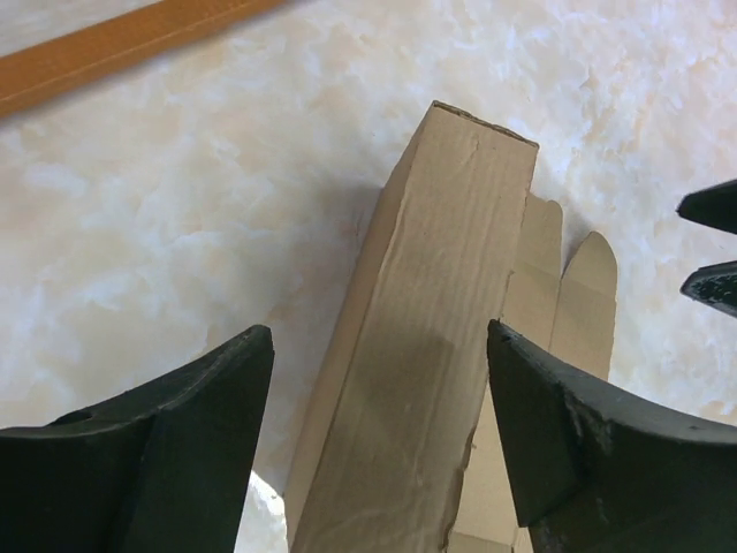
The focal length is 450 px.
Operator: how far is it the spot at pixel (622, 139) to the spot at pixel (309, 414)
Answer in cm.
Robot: About 32.4 cm, straight-line.
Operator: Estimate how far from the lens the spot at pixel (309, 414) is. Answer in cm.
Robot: Somewhere near 22.5 cm.
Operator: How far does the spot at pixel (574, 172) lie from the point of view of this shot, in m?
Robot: Looks like 0.334 m.
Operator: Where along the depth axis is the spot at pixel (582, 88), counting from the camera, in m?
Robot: Estimated at 0.354 m.
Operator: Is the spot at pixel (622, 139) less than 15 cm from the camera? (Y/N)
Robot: N
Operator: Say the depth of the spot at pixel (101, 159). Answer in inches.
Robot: Approximately 8.7 in.
